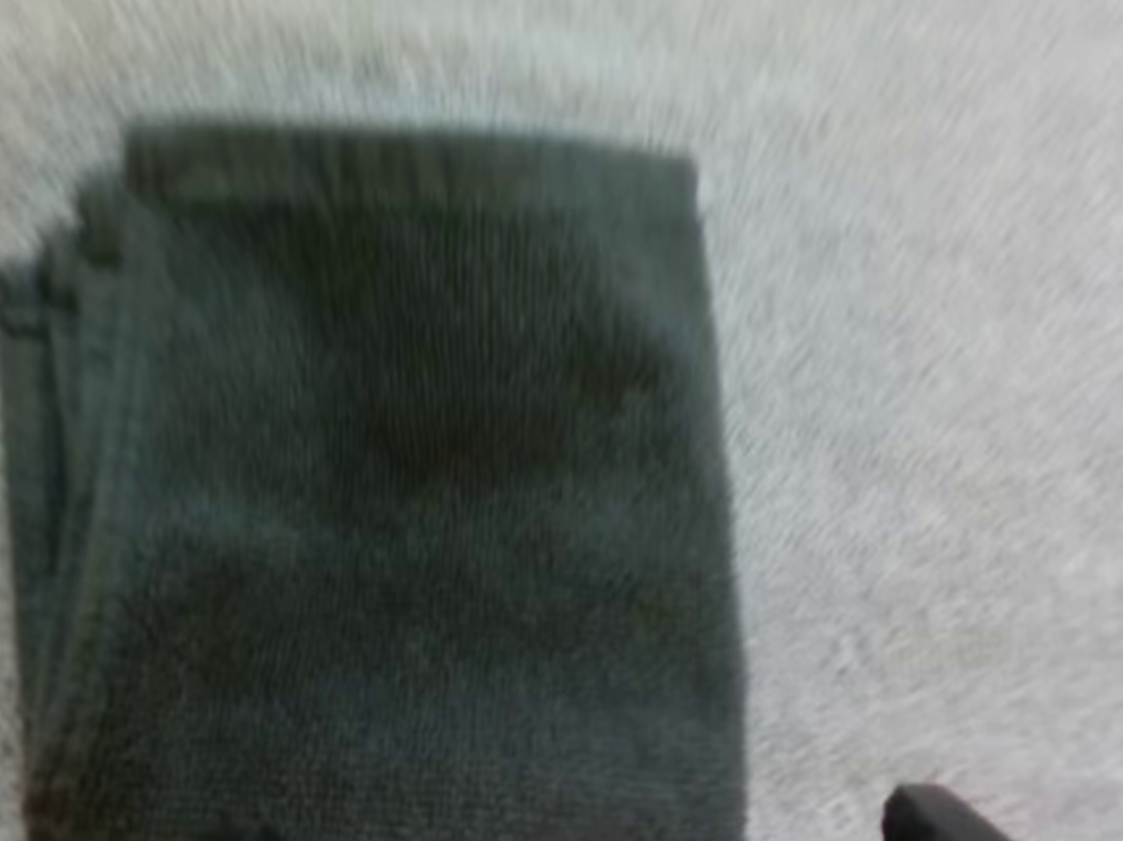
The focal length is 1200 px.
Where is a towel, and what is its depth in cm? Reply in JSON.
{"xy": [369, 503], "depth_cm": 20.2}
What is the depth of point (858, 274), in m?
0.26
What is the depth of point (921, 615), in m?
0.26
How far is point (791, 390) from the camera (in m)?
0.26
